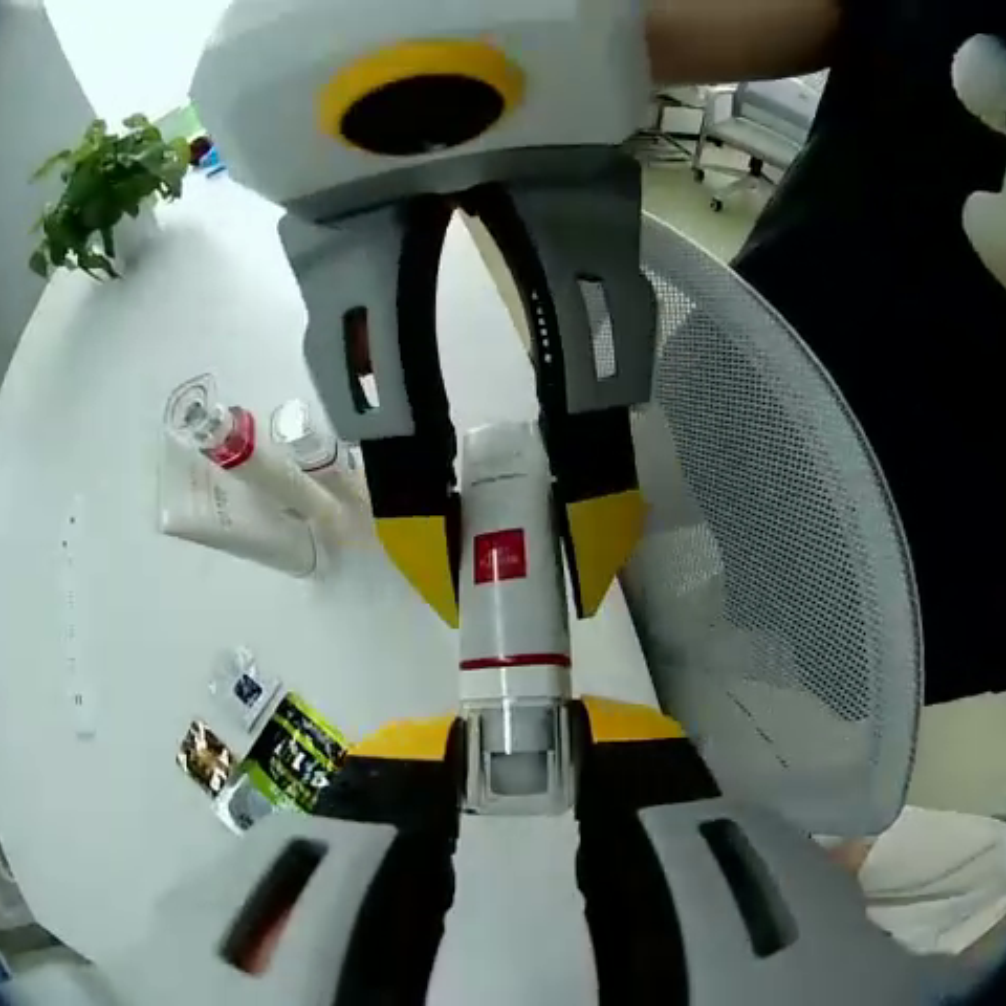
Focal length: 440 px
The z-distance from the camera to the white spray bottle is 12.2 centimetres.
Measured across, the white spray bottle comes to 2.9 centimetres.
